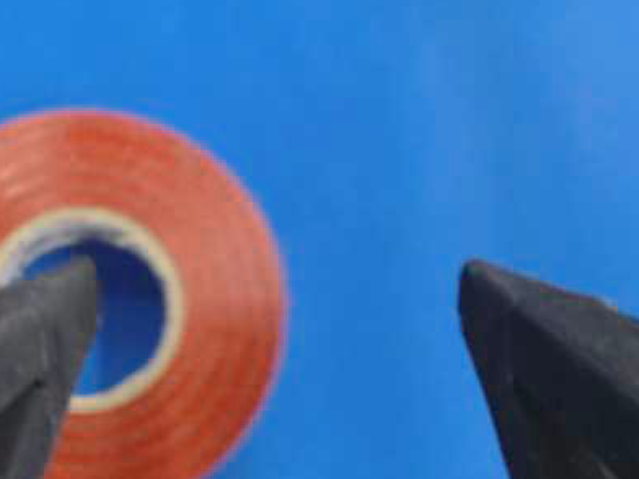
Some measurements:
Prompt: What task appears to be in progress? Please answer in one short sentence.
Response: The gripper appears to be positioning itself to pick up a roll of tape.

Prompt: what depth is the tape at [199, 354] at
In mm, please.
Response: Around 197 mm

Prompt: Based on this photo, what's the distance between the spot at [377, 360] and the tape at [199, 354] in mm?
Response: Around 42 mm

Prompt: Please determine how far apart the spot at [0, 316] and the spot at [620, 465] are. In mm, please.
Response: Around 74 mm

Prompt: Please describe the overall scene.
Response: A red-orange roll of tape with a pale core lies on a plain blue surface at the left of the view. Two dark gripper fingers enter from the lower left and lower right, with the left one overlapping the roll. The image is somewhat blurry.

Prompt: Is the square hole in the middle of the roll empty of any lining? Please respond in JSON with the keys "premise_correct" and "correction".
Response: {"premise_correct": false, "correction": "The hole in the middle of the roll is round, not square, and it is lined with a pale core."}

